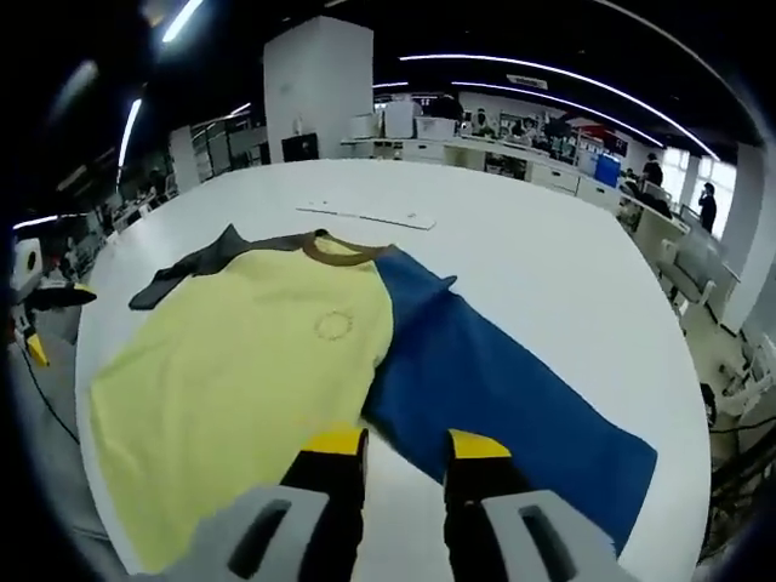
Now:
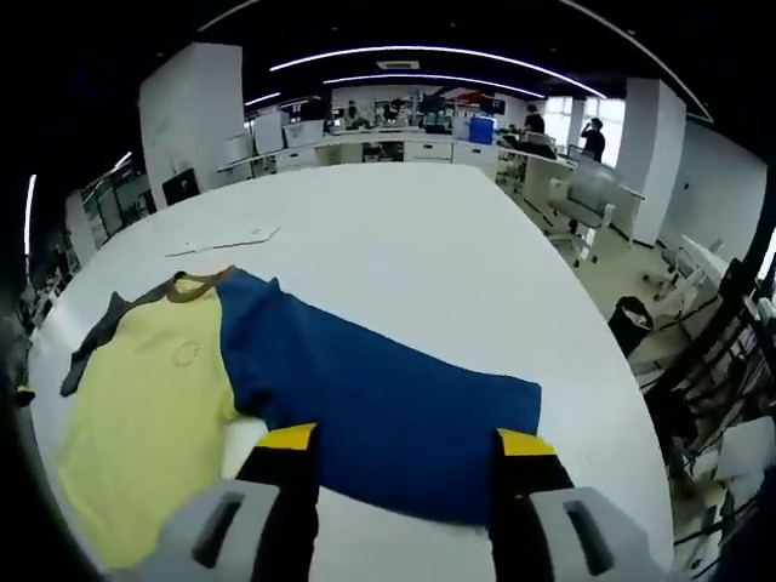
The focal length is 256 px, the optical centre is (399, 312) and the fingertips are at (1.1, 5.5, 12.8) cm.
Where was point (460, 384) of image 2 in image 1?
[596, 433]
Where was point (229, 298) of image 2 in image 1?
[395, 280]
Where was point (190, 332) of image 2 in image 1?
[339, 302]
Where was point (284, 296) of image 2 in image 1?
[453, 296]
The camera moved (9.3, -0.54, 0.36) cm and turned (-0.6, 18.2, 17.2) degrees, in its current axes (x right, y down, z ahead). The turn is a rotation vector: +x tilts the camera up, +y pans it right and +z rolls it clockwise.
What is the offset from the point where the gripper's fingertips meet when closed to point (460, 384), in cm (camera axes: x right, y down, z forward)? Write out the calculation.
In image 1: (596, 433)
Lens distortion: too large to triangulate
Depth by eye ≈ 17.1 cm
Right of the camera ≈ 4.2 cm
Down from the camera ≈ 5.1 cm
Offset = (right, down, depth) - fingertips = (4.2, 5.1, 17.1) - (1.1, 5.5, 12.8) = (3.1, -0.4, 4.3) cm
Between the fingers? no
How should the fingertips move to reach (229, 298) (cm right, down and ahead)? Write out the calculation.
In image 1: (395, 280)
Lens distortion: too large to triangulate
Depth by eye ≈ 23.9 cm
Right of the camera ≈ -18.8 cm
Down from the camera ≈ -1.5 cm
Offset = (right, down, depth) - fingertips = (-18.8, -1.5, 23.9) - (1.1, 5.5, 12.8) = (-19.9, -7.0, 11.1) cm
Between the fingers? no
